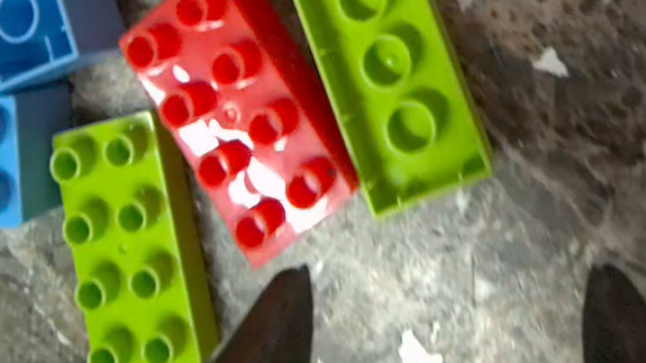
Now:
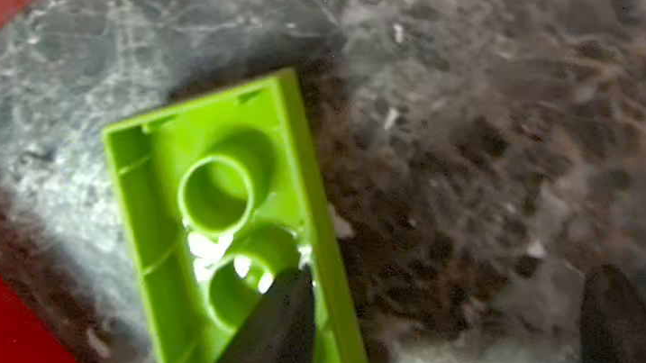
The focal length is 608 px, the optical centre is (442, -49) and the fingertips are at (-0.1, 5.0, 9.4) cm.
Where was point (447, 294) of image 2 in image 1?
[632, 132]
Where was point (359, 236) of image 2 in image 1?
[572, 77]
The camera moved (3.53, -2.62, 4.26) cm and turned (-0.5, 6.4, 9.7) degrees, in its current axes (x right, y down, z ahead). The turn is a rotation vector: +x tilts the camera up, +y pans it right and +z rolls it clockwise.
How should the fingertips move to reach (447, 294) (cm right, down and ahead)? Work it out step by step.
Same point in image 1: (632, 132)
Lens distortion: small
With the camera's turn undone = (632, 132) rotated by (0.5, -6.4, -9.7) degrees = (586, 93)
Shift in y = 93 - 294 = -201 px
Pixels from centre = 93 - (-49) = 142 px
Depth = (focal length * move down - pixels from centre * move ahead) / shift = (608 * (-2.62) - 142 * 4.26) / (-201) = (-1592.96 - 604.92) / (-201) = -2197.88 / (-201) = 10.9 cm
Right of the camera ≈ 0.1 cm
Down from the camera ≈ 5.8 cm
From the fingertips = (right, down, depth) - fingertips = (0.1, 5.8, 10.9) - (-0.1, 5.0, 9.4) = (0.2, 0.8, 1.5) cm
If I closed now, would that point be between the fingertips? maybe
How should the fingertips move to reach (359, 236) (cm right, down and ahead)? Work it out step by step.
Same point in image 1: (572, 77)
Lens distortion: small
With the camera's turn undone = (572, 77) rotated by (0.5, -6.4, -9.7) degrees = (521, 52)
Shift in y = 52 - 236 = -184 px
Pixels from centre = 52 - (-49) = 101 px
Depth = (focal length * move down - pixels from centre * move ahead) / shift = (608 * (-2.62) - 101 * 4.26) / (-184) = (-1592.96 - 430.26) / (-184) = -2023.22 / (-184) = 11.0 cm
Right of the camera ≈ -1.5 cm
Down from the camera ≈ 4.8 cm
From the fingertips = (right, down, depth) - fingertips = (-1.5, 4.8, 11.0) - (-0.1, 5.0, 9.4) = (-1.4, -0.2, 1.6) cm
If I closed now, would that point be between the fingertips? no
